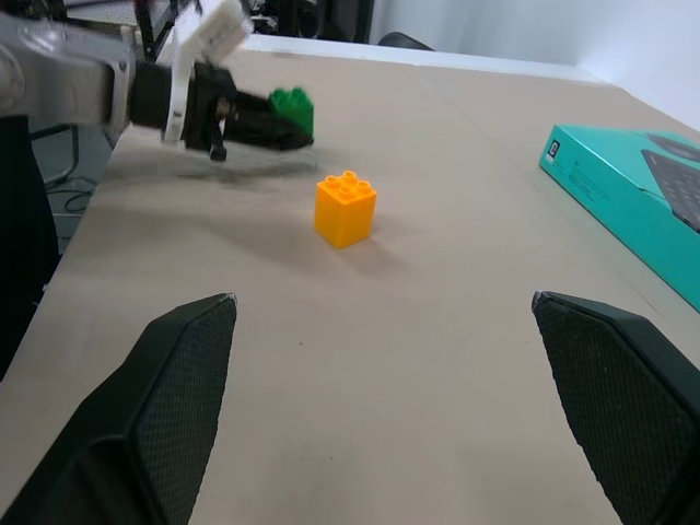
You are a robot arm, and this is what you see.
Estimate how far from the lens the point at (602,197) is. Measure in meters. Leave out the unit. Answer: 0.371
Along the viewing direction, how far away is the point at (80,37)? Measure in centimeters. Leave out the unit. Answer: 27.8
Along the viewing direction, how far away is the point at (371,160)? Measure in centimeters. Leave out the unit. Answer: 40.4
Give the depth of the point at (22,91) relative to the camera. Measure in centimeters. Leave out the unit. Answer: 25.7
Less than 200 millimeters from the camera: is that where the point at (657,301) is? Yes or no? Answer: No.
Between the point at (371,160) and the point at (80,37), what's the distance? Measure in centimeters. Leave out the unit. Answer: 23.9
